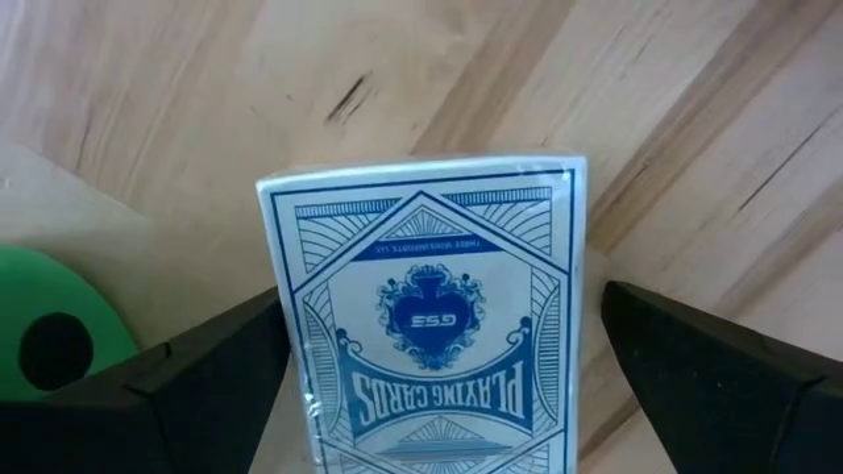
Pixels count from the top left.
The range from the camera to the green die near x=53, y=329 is 9.4 centimeters.
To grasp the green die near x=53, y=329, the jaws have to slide left.
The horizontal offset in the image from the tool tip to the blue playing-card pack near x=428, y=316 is 0.9 centimeters to the left.
